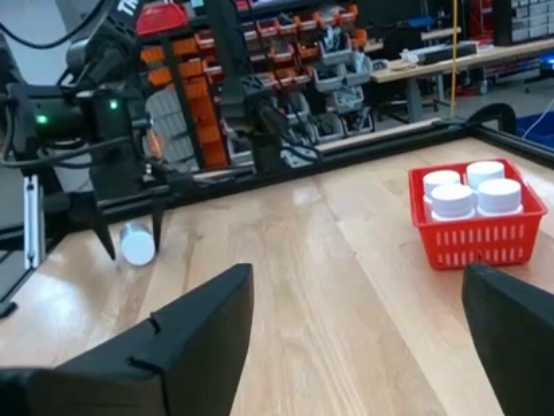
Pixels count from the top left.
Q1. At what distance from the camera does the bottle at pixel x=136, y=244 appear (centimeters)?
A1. Depth: 57.3 cm.

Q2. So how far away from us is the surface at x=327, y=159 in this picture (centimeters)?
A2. 76.1 cm.

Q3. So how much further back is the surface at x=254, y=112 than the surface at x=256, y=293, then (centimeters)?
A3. Approximately 26.0 cm.

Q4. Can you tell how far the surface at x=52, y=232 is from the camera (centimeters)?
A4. The depth is 73.5 cm.

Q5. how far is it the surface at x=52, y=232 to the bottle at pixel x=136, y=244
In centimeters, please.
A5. I get 24.4 cm.

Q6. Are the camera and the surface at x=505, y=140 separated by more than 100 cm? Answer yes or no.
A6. no

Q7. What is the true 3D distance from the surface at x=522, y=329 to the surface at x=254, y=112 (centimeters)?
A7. Looks like 65.8 cm.

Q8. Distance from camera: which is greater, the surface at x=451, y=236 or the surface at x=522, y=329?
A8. The surface at x=451, y=236, I'd say.

